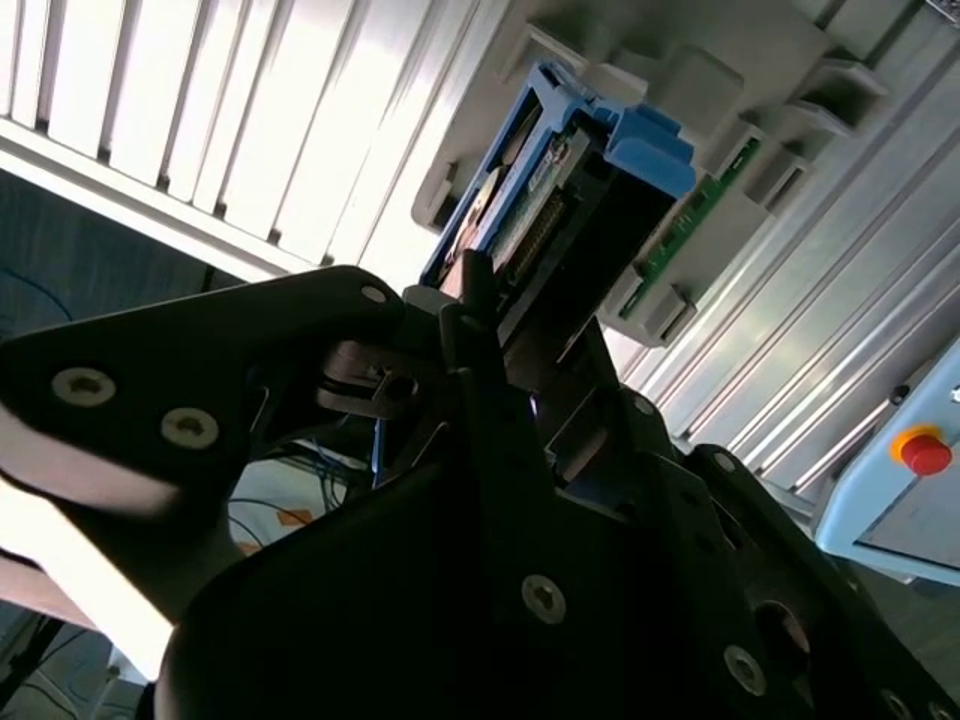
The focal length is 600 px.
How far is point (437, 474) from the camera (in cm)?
8.7
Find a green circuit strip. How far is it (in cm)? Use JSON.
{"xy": [701, 203], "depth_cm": 36.9}
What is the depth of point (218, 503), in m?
0.071
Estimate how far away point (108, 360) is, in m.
0.074
